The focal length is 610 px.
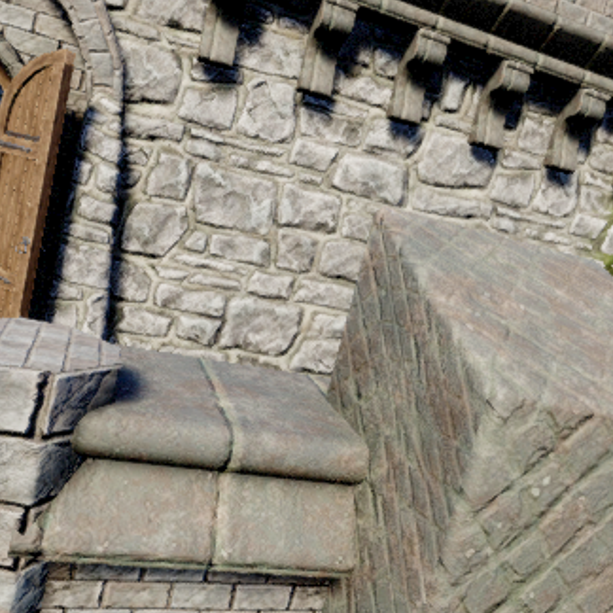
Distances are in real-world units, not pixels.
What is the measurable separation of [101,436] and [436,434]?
46.7 inches

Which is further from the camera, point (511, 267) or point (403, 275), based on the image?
point (511, 267)

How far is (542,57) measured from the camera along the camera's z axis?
6376 millimetres

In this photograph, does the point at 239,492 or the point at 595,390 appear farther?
the point at 239,492

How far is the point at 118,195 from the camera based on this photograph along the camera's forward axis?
5.53 meters

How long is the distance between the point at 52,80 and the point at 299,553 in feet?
14.0

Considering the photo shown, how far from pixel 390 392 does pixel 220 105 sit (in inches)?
165

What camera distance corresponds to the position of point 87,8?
5.10 m

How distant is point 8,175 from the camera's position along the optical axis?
5182 millimetres

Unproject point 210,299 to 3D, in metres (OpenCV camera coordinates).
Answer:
(-0.99, -0.07, 6.14)

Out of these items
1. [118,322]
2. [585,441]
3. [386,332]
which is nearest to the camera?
[585,441]

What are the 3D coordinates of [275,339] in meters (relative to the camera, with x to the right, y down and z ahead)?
(-0.35, 0.35, 6.45)

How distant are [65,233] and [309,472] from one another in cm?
390

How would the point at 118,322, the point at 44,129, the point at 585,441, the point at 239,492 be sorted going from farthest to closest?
the point at 118,322, the point at 44,129, the point at 239,492, the point at 585,441

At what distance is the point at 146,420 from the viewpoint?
87.6 inches

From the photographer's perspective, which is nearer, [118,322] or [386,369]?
[386,369]

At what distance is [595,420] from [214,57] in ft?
15.5

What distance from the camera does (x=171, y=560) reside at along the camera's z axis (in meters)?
2.22

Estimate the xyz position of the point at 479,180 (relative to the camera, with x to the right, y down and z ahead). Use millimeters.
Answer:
(1887, -1390, 6797)

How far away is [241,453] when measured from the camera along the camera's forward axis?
2.33 m

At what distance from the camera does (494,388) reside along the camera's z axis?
6.33 feet

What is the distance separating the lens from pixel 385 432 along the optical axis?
8.03 feet

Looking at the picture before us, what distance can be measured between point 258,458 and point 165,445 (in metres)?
0.37
